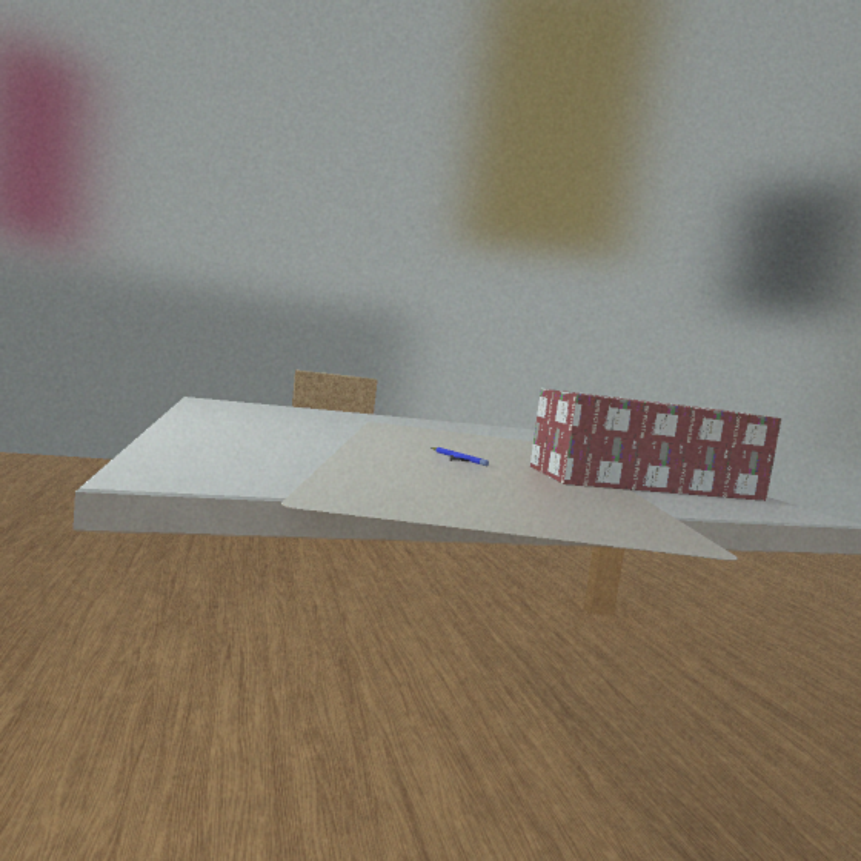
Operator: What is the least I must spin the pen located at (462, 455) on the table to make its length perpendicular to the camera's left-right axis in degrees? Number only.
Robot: 43
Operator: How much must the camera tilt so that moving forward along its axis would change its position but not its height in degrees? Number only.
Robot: 6
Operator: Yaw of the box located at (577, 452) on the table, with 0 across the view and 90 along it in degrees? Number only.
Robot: 12
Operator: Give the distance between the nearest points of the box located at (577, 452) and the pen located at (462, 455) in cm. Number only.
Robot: 6
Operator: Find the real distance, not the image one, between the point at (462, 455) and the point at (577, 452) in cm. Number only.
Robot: 14
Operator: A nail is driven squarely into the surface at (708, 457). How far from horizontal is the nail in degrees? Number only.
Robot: 0
